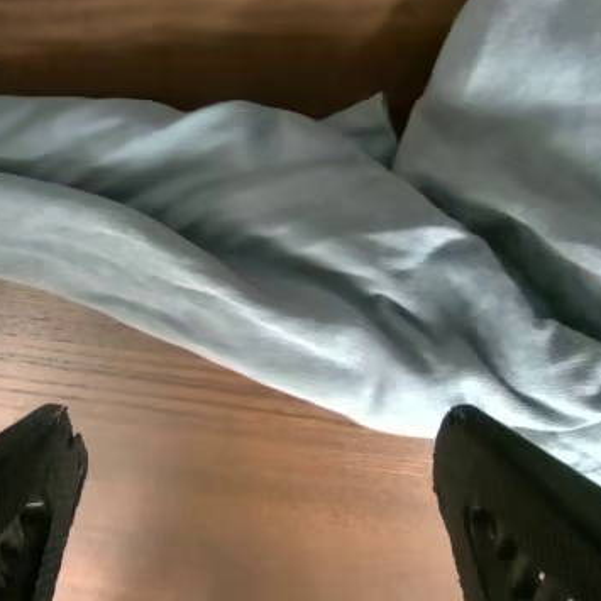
- Please say whether the cloth at column 417, row 234 lies to the right of the robot's hand.
- yes
- What vertical offset, in the gripper frame, lies between the cloth at column 417, row 234 and the gripper's approach axis?
- up by 1.7 cm
